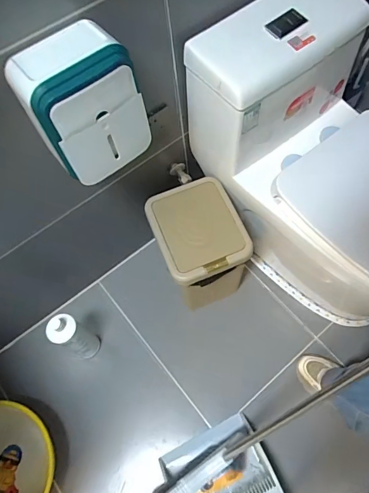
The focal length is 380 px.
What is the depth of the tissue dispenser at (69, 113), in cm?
63.7
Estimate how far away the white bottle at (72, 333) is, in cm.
102.3
